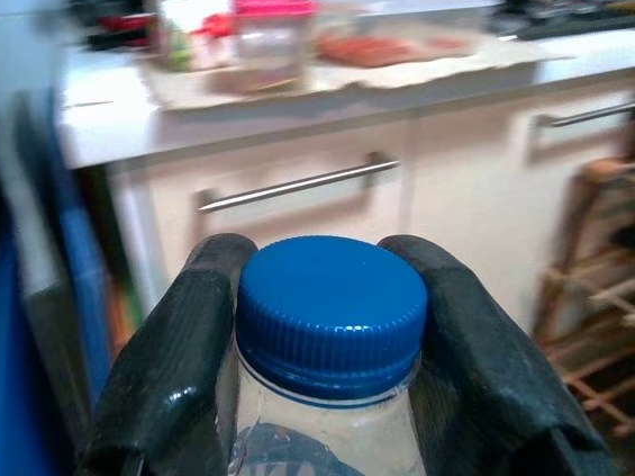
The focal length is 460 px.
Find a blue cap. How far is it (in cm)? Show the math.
Position in the image: (332, 315)
Edges: (237, 308), (422, 327)
Apparent size = √((422 − 237)² + (327 − 308)²) = 186 px
Real size ≈ 2.8 cm
Depth = focal length × real size / apparent size = 460 × 2.8 / 186 = 6.9 cm
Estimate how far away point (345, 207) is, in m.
0.49
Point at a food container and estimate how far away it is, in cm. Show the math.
Position in the image: (273, 23)
Edges: (239, 45), (308, 41)
Apparent size = √((308 − 239)² + (45 − 41)²) = 69 px
Real size ≈ 5.2 cm
Depth = focal length × real size / apparent size = 460 × 5.2 / 69 = 34.7 cm
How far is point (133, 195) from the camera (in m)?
0.38
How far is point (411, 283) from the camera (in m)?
0.07
